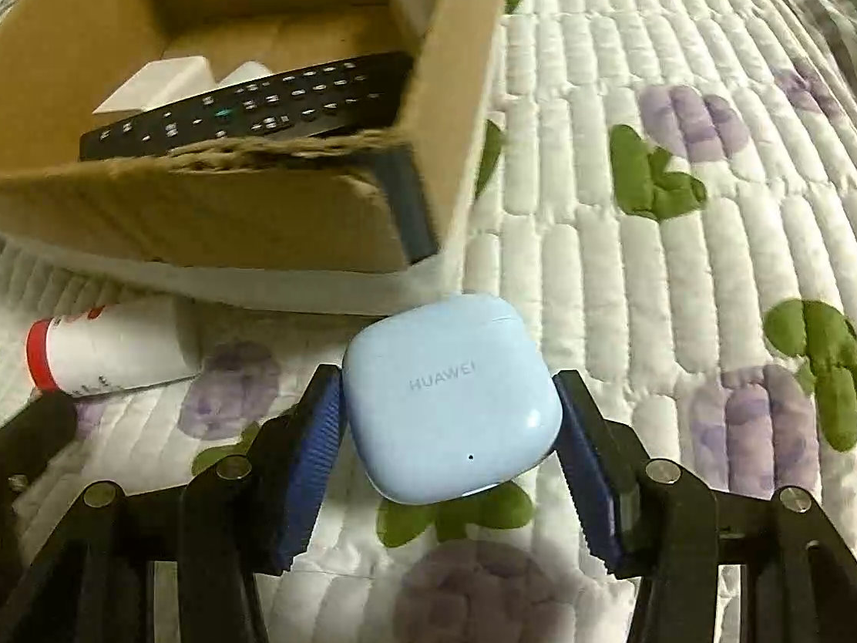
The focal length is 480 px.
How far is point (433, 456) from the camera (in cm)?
9.3
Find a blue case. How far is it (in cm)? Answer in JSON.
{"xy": [451, 395], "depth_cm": 10.0}
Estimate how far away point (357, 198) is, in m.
0.083
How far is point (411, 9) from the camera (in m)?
0.191
